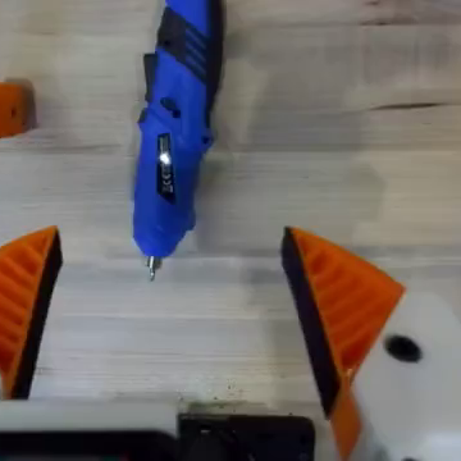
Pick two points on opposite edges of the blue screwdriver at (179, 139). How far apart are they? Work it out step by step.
True size ≈ 5.3 cm
Opposite edges: (141, 136), (213, 142)
Size in pixels = √((213 − 141)² + (142 − 136)²) = 72 px
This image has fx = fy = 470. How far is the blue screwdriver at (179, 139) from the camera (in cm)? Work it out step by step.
Distance = focal length × true size / size in pixels = 470 × 5.3 / 72 = 34.6 cm
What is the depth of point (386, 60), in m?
0.348
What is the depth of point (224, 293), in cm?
40.6
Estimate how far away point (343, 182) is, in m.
0.374
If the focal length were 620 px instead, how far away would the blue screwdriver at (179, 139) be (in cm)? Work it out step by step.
Distance = focal length × true size / size in pixels = 620 × 5.3 / 72 = 45.6 cm
